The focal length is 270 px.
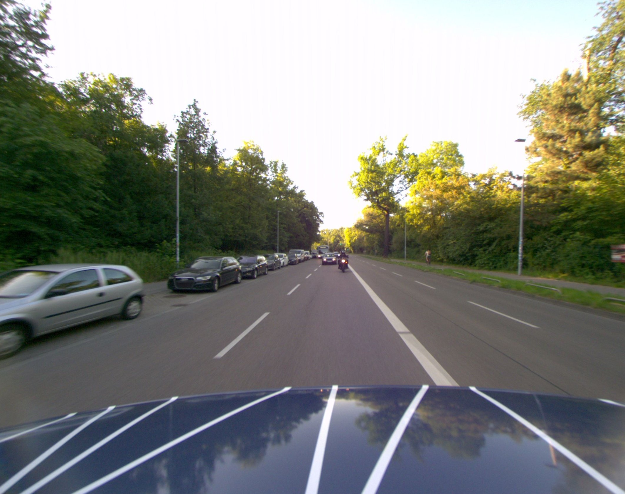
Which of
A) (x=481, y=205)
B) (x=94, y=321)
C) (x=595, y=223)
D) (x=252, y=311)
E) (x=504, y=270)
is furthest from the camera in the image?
(x=481, y=205)

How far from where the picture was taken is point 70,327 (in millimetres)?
5687

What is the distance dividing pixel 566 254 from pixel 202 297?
17.6m

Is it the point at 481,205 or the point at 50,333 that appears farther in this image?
the point at 481,205

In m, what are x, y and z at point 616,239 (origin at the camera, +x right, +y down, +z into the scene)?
(14.67, -0.38, 11.58)

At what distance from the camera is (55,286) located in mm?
5623

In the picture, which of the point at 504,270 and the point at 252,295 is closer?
the point at 252,295

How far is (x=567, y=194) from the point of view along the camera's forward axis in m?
14.7

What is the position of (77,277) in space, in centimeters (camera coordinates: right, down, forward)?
(-486, 65, 606)

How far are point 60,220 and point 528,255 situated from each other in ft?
82.5

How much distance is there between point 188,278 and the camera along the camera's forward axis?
11150 mm

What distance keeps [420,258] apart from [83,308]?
39372mm

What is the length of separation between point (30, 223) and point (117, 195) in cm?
564

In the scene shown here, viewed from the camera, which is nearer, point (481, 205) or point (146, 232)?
point (146, 232)

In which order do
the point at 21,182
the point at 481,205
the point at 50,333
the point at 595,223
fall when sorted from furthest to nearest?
the point at 481,205 → the point at 595,223 → the point at 21,182 → the point at 50,333

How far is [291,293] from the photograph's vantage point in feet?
36.3

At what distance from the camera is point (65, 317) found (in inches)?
222

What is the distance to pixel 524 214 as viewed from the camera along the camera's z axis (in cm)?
1749

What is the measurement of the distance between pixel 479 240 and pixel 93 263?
2420 centimetres

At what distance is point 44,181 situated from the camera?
11.2m

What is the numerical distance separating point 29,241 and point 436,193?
104 feet

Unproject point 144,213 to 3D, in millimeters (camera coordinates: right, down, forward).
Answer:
(-9758, -1921, 16748)

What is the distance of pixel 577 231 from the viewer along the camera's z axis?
44.9ft
